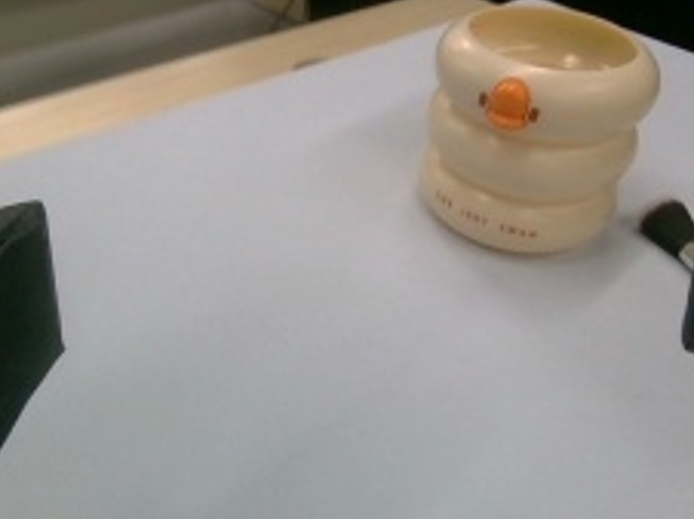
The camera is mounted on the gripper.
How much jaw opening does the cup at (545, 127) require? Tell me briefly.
0.096 m
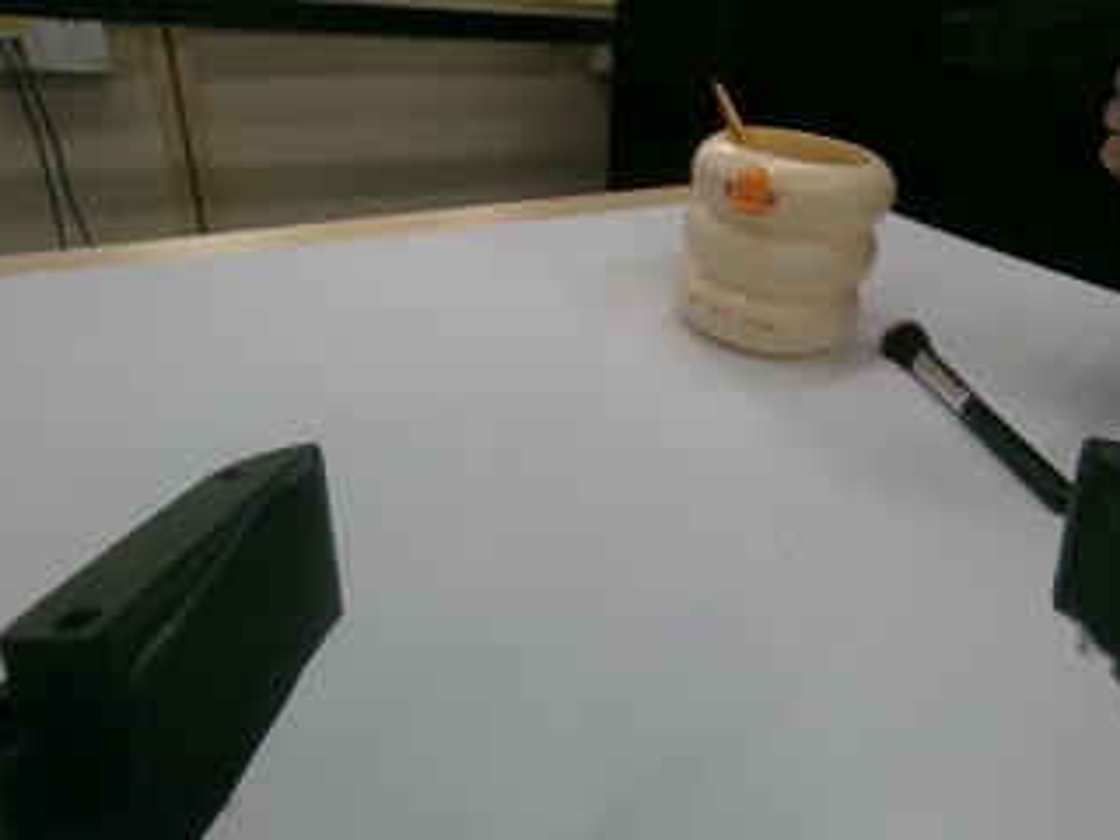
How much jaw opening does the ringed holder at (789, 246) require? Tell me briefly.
0.098 m
